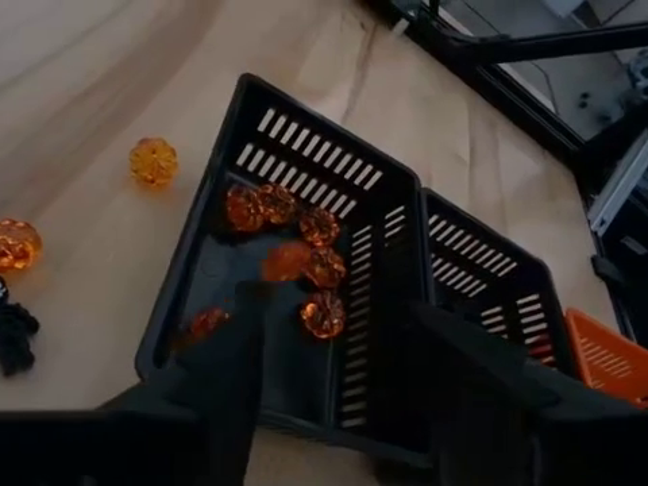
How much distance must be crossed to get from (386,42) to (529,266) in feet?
0.995

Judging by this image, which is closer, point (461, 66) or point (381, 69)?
point (381, 69)

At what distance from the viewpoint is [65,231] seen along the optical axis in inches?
7.01

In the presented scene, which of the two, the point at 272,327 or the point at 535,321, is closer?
the point at 272,327

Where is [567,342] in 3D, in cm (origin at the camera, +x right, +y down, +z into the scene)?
(13.9, 5.7, 25.4)

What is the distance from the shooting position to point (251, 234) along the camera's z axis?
9.14 inches

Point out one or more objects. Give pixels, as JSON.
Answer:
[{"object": "black basket", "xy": [199, 257]}]

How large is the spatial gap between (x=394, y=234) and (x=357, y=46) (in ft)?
0.881

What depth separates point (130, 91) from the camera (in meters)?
0.237

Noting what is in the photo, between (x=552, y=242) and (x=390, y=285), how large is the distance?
0.994 ft

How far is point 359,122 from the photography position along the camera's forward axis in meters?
0.358

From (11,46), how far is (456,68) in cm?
46.6

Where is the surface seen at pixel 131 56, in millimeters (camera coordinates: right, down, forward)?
(-113, -110, 251)

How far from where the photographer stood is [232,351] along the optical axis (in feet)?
0.244

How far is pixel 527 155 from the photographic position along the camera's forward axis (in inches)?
21.03

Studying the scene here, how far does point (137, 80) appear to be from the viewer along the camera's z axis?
0.244m

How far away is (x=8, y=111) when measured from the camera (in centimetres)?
19.0

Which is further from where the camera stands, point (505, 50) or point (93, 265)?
point (505, 50)
